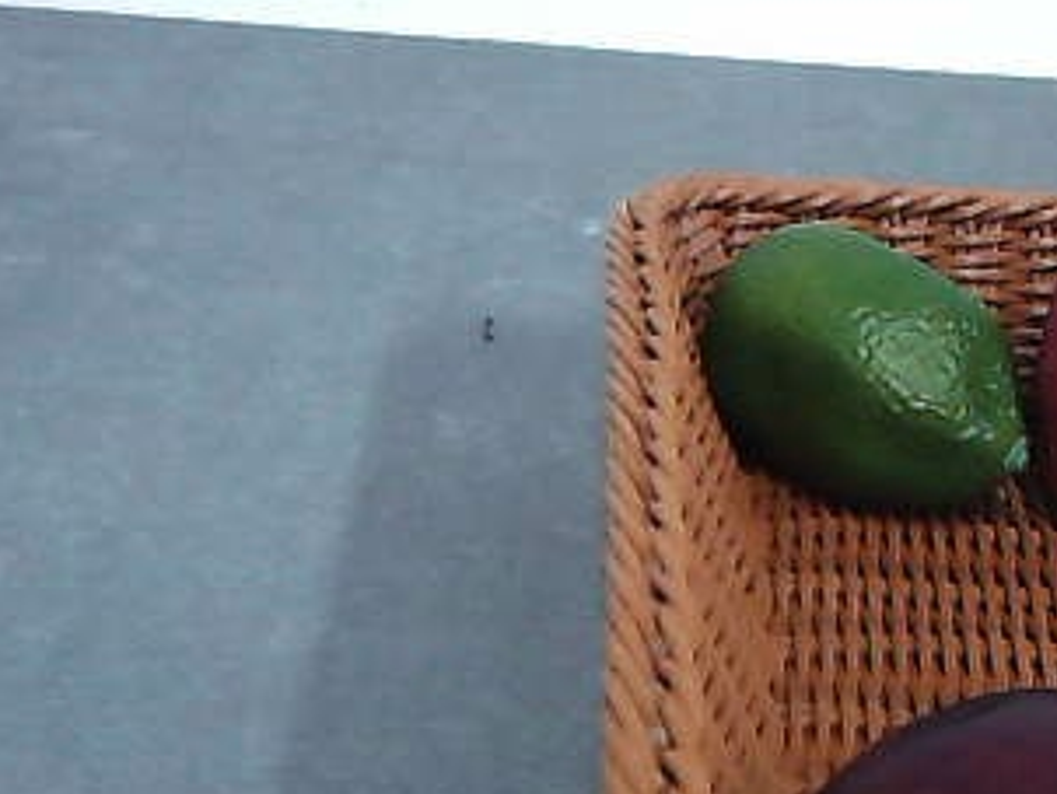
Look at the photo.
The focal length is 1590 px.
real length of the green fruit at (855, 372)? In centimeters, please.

8.1

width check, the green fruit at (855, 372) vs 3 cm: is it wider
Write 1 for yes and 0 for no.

1

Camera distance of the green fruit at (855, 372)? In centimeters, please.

35.0

